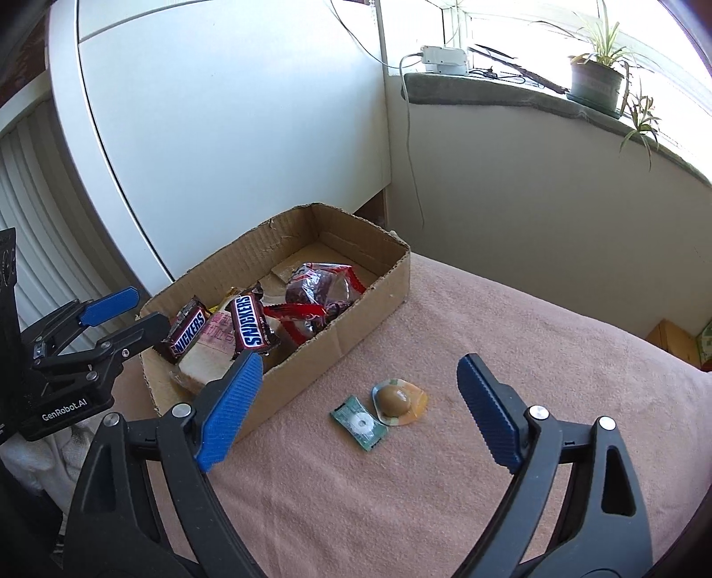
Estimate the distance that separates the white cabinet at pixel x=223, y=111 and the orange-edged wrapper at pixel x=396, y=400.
roughly 40.6 cm
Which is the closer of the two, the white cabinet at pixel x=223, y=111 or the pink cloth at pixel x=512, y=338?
the pink cloth
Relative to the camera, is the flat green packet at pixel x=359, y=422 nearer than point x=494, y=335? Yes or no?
yes
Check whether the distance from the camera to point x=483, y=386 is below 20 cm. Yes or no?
yes
